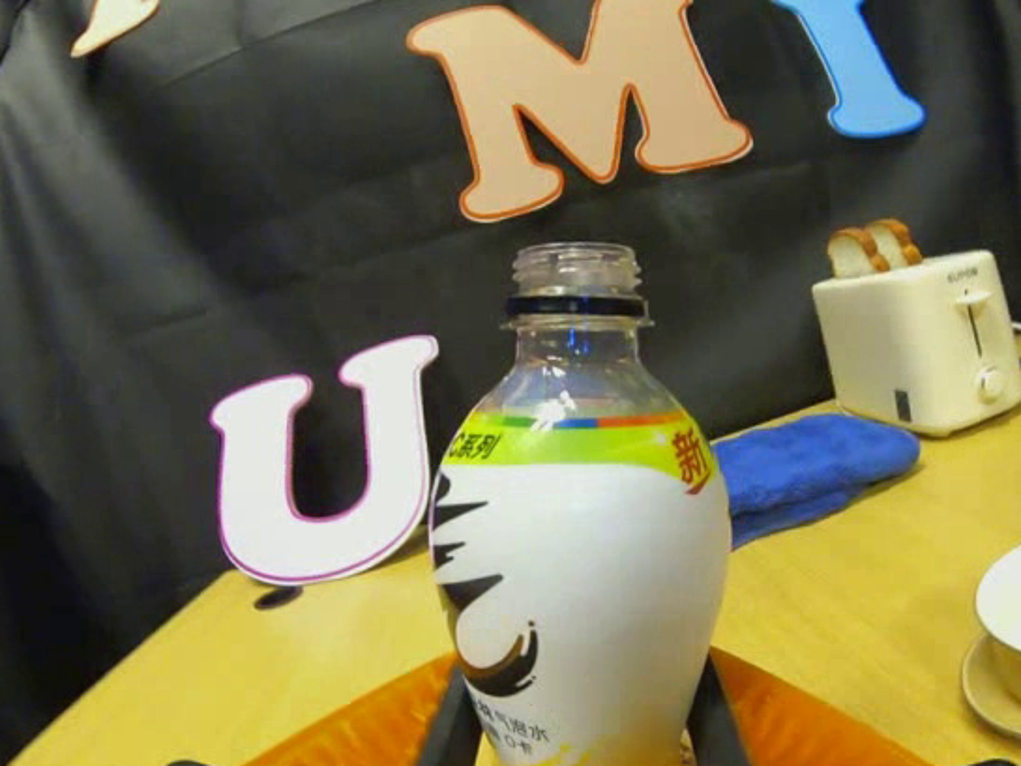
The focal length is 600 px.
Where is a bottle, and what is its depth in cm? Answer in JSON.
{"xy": [577, 495], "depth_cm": 9.3}
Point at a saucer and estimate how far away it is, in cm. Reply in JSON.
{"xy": [1010, 714], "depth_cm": 13.2}
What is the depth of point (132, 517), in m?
0.57
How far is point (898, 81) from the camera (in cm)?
66.2
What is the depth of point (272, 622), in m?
0.43
